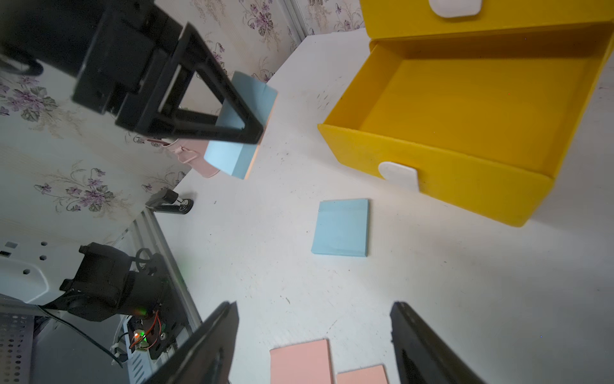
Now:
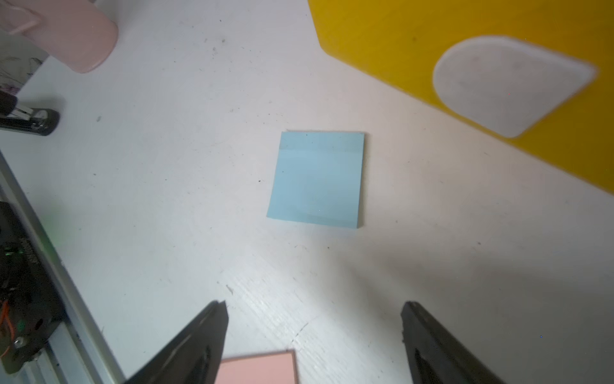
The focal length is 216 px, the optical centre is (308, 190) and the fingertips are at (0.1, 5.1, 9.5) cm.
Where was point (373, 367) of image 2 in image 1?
[379, 349]
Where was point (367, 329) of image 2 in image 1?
[375, 322]
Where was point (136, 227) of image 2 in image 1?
[233, 264]
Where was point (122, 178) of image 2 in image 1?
[226, 235]
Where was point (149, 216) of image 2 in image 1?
[241, 257]
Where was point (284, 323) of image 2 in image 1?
[322, 321]
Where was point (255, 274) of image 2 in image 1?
[304, 289]
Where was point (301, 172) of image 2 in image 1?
[331, 224]
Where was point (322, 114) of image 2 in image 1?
[343, 190]
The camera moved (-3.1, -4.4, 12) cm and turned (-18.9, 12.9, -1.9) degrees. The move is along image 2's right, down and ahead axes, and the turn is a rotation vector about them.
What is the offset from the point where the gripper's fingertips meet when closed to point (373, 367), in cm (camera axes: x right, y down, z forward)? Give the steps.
Match in image 1: (379, 349)
Lens distortion: small
Corrected for the turn = (379, 349) rotated by (18.9, -12.9, 1.9) degrees = (318, 255)
Shift in y = 255 - 367 = -112 px
Pixels from centre = 255 - 190 = 65 px
Depth = (focal length · move down - pixels from centre · move ahead) / shift = (216 · (-4.4) - 65 · 12) / (-112) = (-950.4 - 780) / (-112) = -1730.4 / (-112) = 15.5 cm
Right of the camera ≈ 4.6 cm
Down from the camera ≈ 11.9 cm
From the fingertips = (right, down, depth) - fingertips = (4.6, 11.9, 15.5) - (0.1, 5.1, 9.5) = (4.5, 6.8, 6.0) cm
Would the fingertips close on that exact spot? no
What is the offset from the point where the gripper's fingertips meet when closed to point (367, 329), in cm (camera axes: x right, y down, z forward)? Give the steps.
Match in image 1: (375, 322)
Lens distortion: small
Corrected for the turn = (375, 322) rotated by (18.9, -12.9, 1.9) degrees = (316, 236)
Shift in y = 236 - 329 = -93 px
Pixels from centre = 236 - 190 = 46 px
Depth = (focal length · move down - pixels from centre · move ahead) / shift = (216 · (-4.4) - 46 · 12) / (-93) = (-950.4 - 552) / (-93) = -1502.4 / (-93) = 16.2 cm
Right of the camera ≈ 4.5 cm
Down from the camera ≈ 9.8 cm
From the fingertips = (right, down, depth) - fingertips = (4.5, 9.8, 16.2) - (0.1, 5.1, 9.5) = (4.4, 4.7, 6.7) cm
Would the fingertips close on that exact spot? no
